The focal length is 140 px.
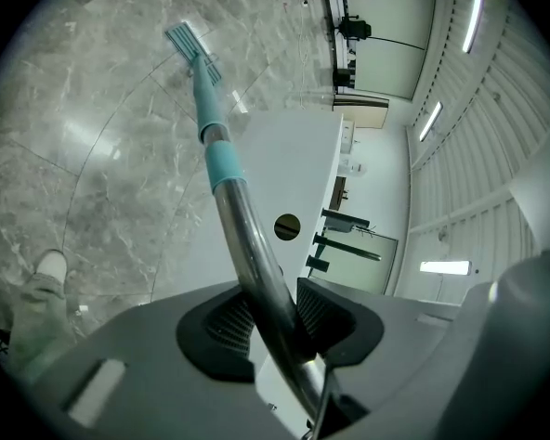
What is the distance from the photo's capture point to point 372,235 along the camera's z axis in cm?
329.0

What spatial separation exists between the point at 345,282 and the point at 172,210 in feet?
13.00

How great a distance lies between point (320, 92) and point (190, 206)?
3.03 meters

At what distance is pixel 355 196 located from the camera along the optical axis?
3.53 meters

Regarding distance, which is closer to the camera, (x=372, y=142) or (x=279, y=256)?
(x=279, y=256)

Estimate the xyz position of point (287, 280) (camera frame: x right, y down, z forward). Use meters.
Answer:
(0.046, 0.231, 0.507)

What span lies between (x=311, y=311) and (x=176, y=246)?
72.3 cm

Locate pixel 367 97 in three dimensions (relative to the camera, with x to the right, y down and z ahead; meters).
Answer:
(3.033, -4.028, 3.110)

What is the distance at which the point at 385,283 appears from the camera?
2976 millimetres

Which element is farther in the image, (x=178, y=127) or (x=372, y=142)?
(x=372, y=142)

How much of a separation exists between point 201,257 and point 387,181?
15.363 ft

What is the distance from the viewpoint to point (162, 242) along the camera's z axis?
52.8cm

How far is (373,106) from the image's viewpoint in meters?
3.03

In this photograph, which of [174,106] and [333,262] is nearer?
[174,106]

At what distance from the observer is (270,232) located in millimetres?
573

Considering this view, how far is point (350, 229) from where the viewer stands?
317.7 centimetres

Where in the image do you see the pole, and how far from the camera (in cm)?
[251, 245], 9.8 cm

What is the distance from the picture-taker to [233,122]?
683 millimetres
